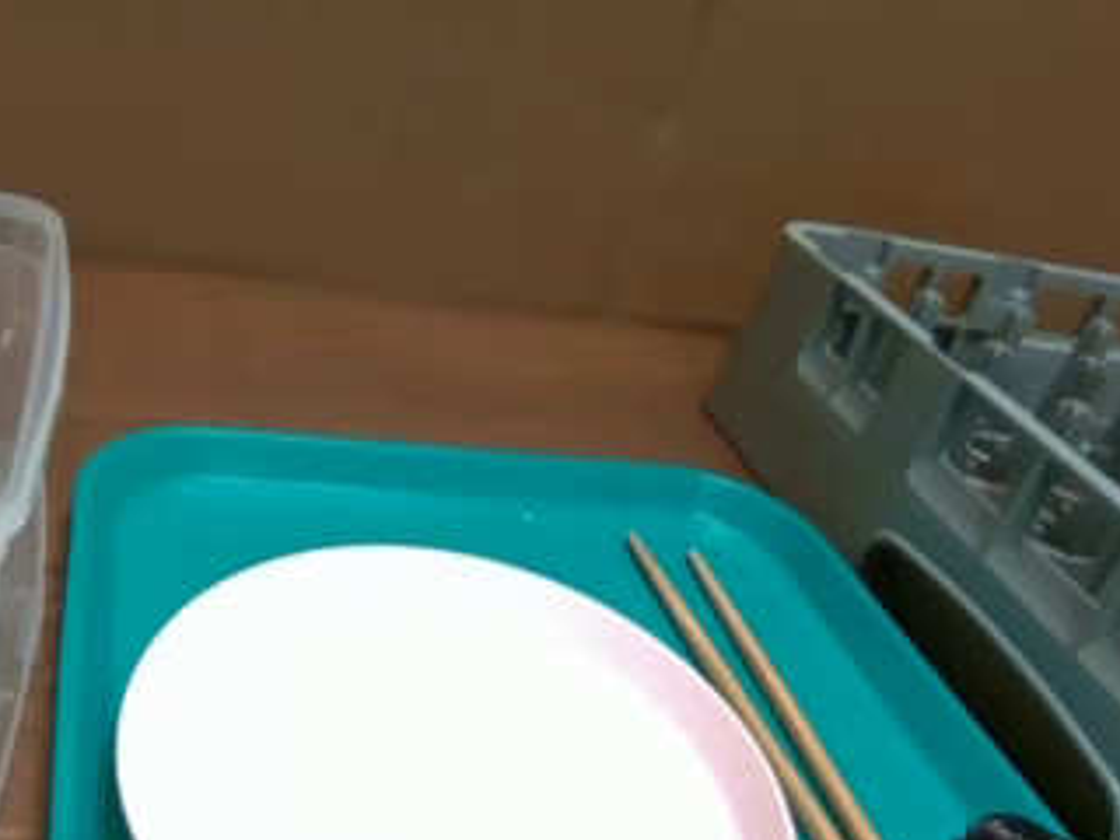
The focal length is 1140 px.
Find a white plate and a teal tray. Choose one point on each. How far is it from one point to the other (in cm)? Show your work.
White plate: at (463, 834), depth ≈ 31.1 cm
Teal tray: at (201, 502), depth ≈ 42.2 cm
Gap across the image ≈ 12.6 cm
Depth gap = 42.2 - 31.1 = 11.1 cm
Total distance = sqrt(gap across the image^2 + depth gap^2) = sqrt(12.6^2 + 11.1^2) = 16.8 cm
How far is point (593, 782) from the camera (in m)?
0.337
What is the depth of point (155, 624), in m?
0.362
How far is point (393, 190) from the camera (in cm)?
60.8
